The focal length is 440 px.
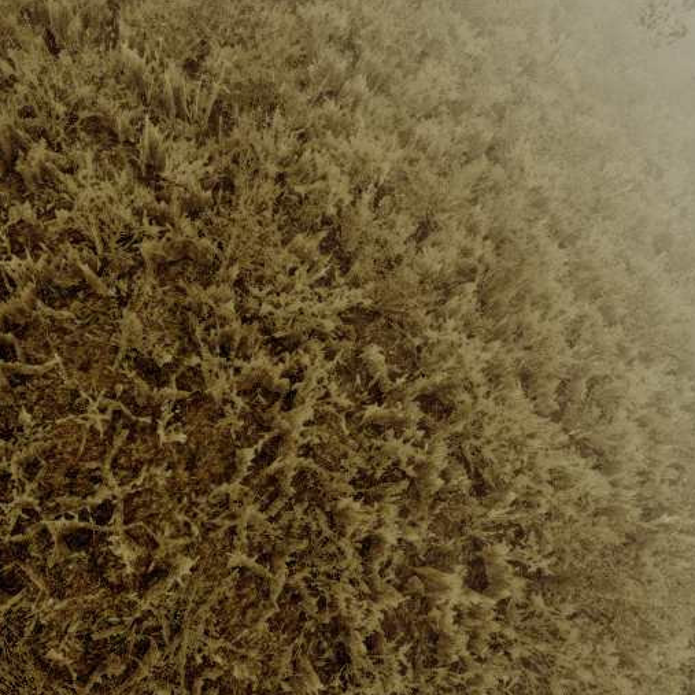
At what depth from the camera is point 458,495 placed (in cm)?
353

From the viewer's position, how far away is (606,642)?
307cm

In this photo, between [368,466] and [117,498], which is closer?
[117,498]

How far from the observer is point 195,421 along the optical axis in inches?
114

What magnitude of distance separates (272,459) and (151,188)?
220 centimetres

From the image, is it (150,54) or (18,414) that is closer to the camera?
(18,414)

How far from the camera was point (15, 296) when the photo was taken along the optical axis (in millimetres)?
2642

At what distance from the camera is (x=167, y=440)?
263cm

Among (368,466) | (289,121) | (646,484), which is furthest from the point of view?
(646,484)

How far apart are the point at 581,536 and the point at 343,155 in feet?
12.2

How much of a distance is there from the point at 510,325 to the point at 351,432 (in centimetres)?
188

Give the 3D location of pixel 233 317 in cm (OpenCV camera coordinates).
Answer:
(-74, -20, 289)

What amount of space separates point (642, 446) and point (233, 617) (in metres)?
4.07

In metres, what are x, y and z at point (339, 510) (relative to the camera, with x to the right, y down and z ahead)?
(-0.05, 1.09, 2.93)

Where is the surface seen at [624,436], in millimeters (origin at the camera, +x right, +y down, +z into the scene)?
(2725, 874, 4219)

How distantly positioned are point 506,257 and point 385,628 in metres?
3.38

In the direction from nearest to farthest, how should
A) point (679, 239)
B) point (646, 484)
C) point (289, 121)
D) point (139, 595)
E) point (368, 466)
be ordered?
point (139, 595)
point (368, 466)
point (289, 121)
point (646, 484)
point (679, 239)

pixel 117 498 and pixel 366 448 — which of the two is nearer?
pixel 117 498

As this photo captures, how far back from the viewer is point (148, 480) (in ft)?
8.80

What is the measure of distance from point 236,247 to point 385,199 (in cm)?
143

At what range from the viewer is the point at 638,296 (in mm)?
5017

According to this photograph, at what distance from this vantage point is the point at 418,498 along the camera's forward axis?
11.1ft

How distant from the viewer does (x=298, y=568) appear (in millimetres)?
2635
